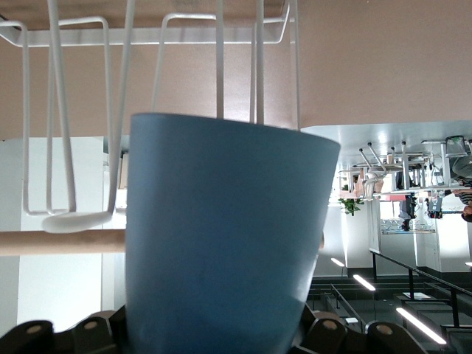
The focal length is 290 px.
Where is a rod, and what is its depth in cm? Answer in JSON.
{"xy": [59, 242], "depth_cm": 15.4}
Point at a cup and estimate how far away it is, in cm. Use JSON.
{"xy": [222, 236], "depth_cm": 8.0}
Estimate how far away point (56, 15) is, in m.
0.215
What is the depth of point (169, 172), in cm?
7.9
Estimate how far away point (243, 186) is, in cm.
7.7
